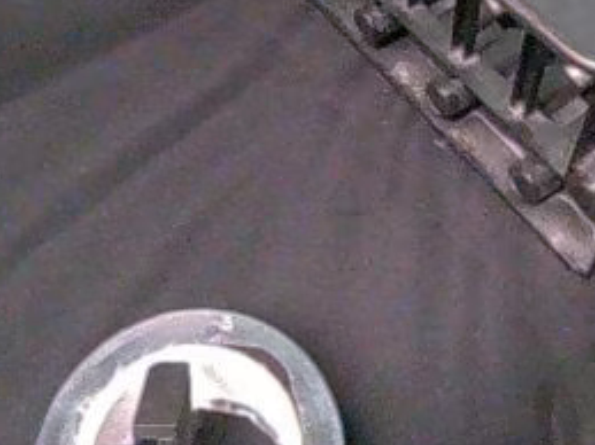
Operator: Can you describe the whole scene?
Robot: A dark, wrinkled cloth fills most of the view. At the bottom is a round, silvery object with a bright inside and a dark piece in it, partly cut off by the edge. In the upper right is a black, ribbed object with a row of knobs along its side.
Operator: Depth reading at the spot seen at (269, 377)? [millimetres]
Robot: 184 mm
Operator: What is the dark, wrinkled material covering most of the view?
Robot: Dark fabric or cloth
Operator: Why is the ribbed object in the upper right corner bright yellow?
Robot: It isn't yellow; the ribbed object in the upper right is black.
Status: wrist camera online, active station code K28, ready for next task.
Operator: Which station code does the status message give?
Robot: K28
